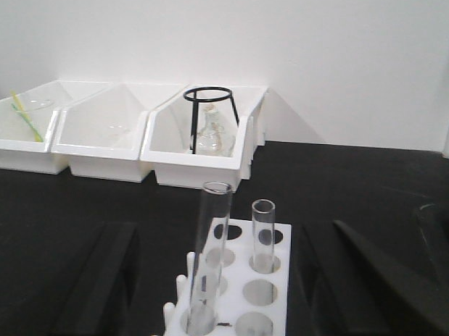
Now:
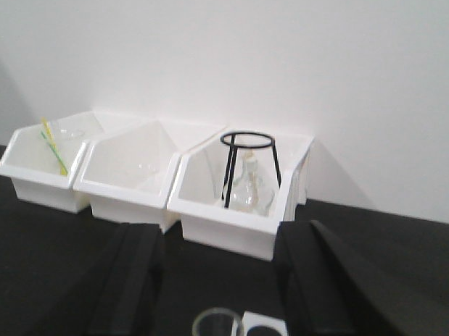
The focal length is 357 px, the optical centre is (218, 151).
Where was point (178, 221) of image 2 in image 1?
[152, 170]
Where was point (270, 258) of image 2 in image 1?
[234, 190]
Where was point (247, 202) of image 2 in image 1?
[212, 148]
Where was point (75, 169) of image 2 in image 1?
[50, 135]
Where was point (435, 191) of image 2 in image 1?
[373, 123]
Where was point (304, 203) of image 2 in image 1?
[263, 144]
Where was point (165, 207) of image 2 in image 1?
[138, 159]
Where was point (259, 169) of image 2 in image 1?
[220, 118]
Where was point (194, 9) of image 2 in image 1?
out of view
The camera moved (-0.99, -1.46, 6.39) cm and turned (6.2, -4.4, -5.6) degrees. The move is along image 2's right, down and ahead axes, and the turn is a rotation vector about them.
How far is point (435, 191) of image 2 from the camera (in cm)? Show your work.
Match in image 1: (373, 123)
Lens distortion: small
Without the rotation = (373, 123) rotated by (-6.2, 4.4, 5.6) degrees = (407, 179)
Parallax in x = 407 - 435 = -28 px
Pixels from centre = 407 - 218 = 189 px
Depth = (focal length * move right - pixels from centre * move ahead) / parallax = (357 * (-0.99) - 189 * 6.39) / (-28) = (-353.43 - 1207.71) / (-28) = -1561.14 / (-28) = 55.8 cm
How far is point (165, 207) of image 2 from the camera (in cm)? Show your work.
Match in image 1: (138, 159)
Lens distortion: small
Without the rotation = (138, 159) rotated by (-6.2, 4.4, 5.6) degrees = (164, 191)
Parallax in y = 191 - 207 = -16 px
Pixels from centre = 191 - 151 = 40 px
Depth = (focal length * move down - pixels from centre * move ahead) / parallax = (357 * (-1.46) - 40 * 6.39) / (-16) = (-521.22 - 255.6) / (-16) = -776.82 / (-16) = 48.6 cm
